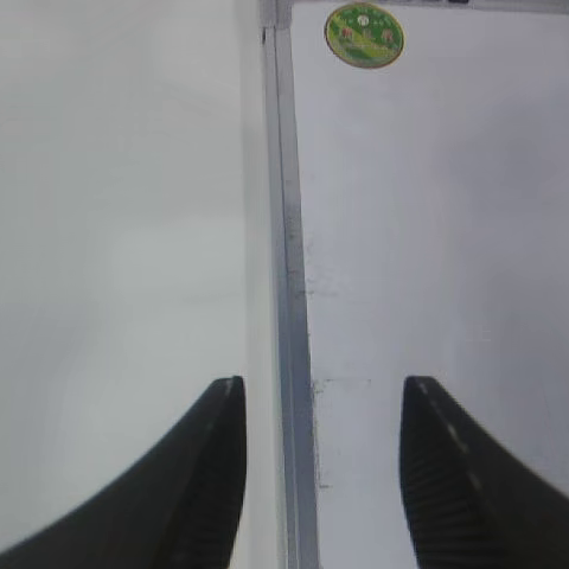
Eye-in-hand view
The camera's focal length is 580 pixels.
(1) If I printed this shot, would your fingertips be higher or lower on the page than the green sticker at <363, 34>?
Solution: lower
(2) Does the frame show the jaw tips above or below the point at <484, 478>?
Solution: above
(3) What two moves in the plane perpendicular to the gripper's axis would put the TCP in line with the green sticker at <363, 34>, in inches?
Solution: right by 1.1 inches and up by 3.0 inches
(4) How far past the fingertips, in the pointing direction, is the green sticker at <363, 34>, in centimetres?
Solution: about 31.9 centimetres
